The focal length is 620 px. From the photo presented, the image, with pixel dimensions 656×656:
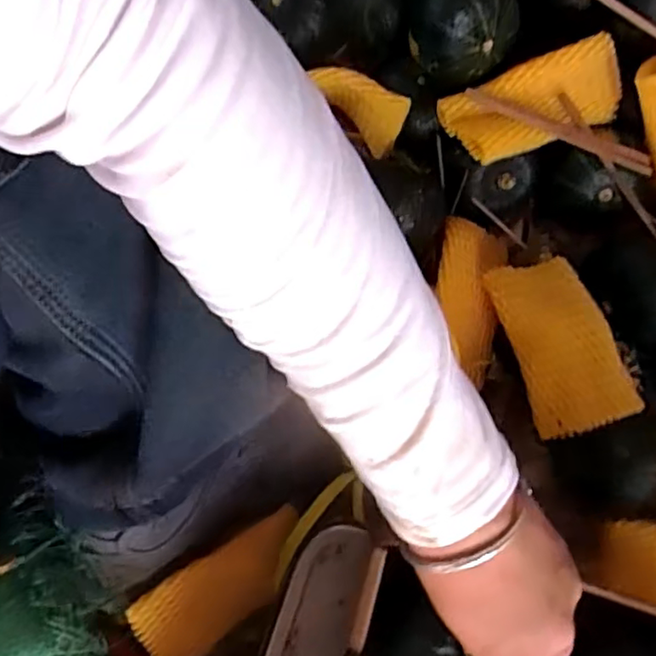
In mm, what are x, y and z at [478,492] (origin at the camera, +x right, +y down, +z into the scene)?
(62, 68, 256)

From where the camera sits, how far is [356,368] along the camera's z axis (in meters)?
0.22

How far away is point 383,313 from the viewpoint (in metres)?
0.22

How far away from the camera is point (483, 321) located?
0.50m

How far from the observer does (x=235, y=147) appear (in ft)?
0.57

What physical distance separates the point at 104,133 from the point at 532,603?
250 millimetres

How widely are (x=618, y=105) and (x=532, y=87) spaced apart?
0.08 meters

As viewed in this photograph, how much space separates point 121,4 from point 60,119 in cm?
3.8

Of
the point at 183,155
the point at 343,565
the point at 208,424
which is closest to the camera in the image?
the point at 183,155

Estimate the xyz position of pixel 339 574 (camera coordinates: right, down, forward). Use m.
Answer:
(0.008, 0.167, 0.419)

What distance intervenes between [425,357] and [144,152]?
120 mm

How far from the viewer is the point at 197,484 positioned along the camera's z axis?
16.26 inches

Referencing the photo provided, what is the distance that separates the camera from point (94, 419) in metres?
0.38

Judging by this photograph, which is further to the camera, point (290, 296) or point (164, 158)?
point (290, 296)

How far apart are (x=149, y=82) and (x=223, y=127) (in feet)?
0.07

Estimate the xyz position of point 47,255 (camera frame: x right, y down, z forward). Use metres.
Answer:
(-0.125, -0.032, 0.276)

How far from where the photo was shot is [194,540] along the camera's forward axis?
45.5cm

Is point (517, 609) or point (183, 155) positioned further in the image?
point (517, 609)

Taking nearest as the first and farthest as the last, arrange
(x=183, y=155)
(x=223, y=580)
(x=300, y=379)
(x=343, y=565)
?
(x=183, y=155), (x=300, y=379), (x=343, y=565), (x=223, y=580)

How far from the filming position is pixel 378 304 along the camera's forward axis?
21.4cm

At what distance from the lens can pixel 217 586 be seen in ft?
1.53

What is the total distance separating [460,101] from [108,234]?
12.66 inches

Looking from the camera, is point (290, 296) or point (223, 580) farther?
point (223, 580)
